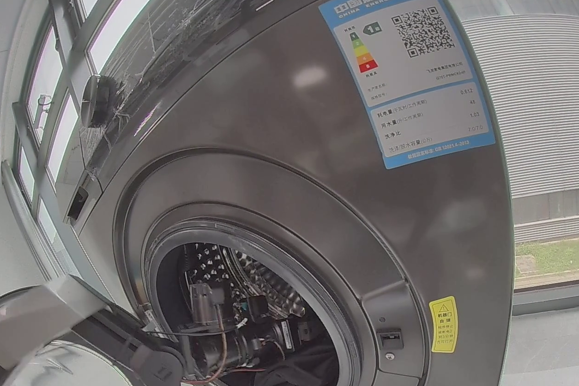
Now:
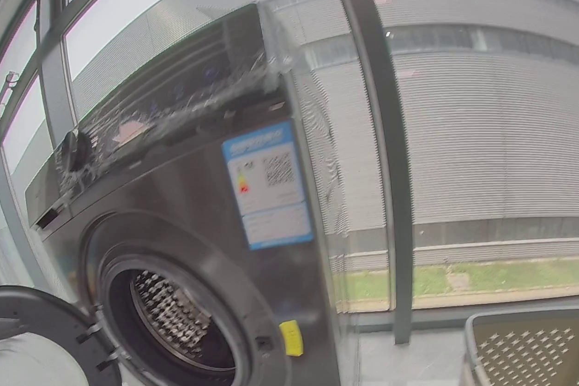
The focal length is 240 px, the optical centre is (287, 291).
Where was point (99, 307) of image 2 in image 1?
[147, 306]
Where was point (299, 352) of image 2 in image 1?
[452, 347]
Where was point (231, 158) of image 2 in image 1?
[338, 23]
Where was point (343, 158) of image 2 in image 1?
hidden
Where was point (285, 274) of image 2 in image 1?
[446, 210]
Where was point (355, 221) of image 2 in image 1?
hidden
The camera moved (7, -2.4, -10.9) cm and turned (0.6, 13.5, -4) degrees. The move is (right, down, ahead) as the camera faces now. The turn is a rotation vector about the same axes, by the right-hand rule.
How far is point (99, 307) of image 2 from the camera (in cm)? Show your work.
Same point in image 1: (147, 306)
Lens distortion: too large to triangulate
Depth ≈ 42.1 cm
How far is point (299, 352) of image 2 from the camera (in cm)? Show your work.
Same point in image 1: (452, 347)
Lens distortion: too large to triangulate
Depth ≈ 30.7 cm
